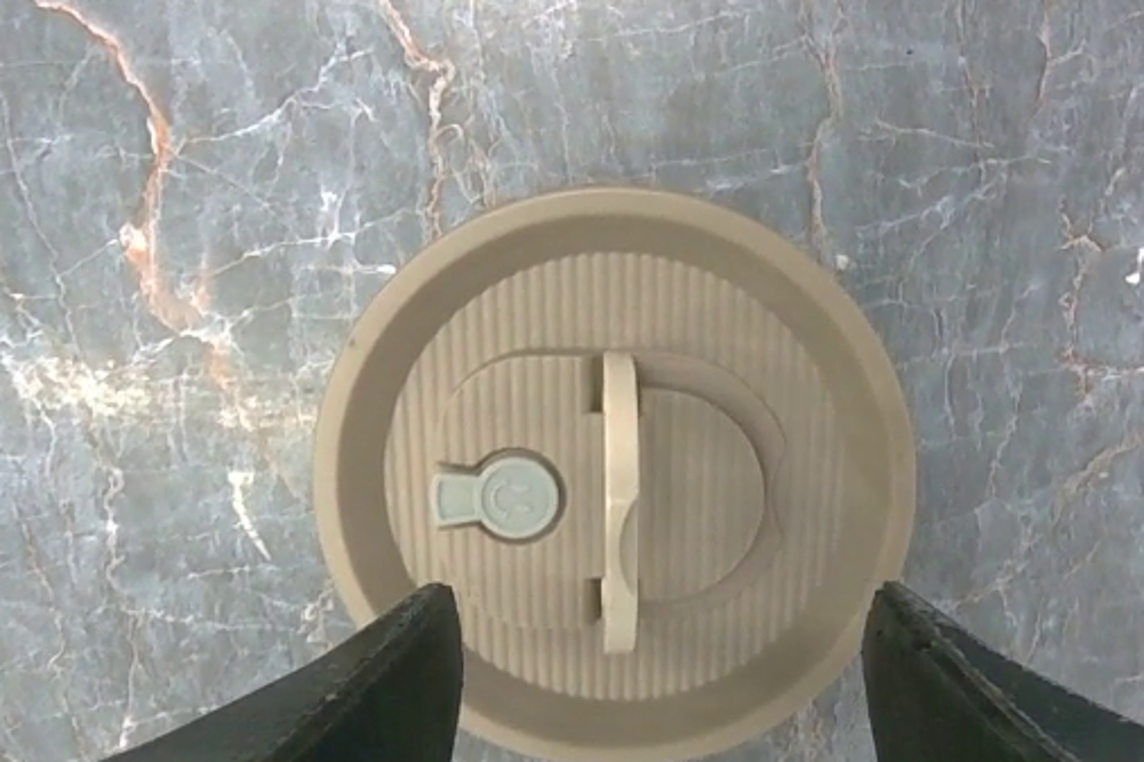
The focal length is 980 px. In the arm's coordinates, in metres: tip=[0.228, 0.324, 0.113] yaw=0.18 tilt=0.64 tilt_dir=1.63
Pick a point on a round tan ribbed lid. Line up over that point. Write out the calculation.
Round tan ribbed lid: pixel (616, 453)
Where the gripper would land: (647, 525)
Offset right in the picture ≈ -0.006 m
Offset up in the picture ≈ 0.018 m
Picture right, in the arm's axes = (cos(yaw), sin(yaw)) = (cos(0.18), sin(0.18)) = (0.984, 0.179)
Picture up, in the arm's axes = (-sin(yaw), cos(yaw)) = (-0.179, 0.984)
Move = offset right × picture right + offset up × picture up = -0.006 × (0.984, 0.179) + 0.018 × (-0.179, 0.984) = (-0.009, 0.017) m
Target = tip + move = (0.228, 0.324) + (-0.009, 0.017) = (0.219, 0.341) m
Length of the move = √((-0.009)² + 0.017²) = 0.019 m
Already lined up (within 0.02 m)? 0.019 < 0.02, so yes
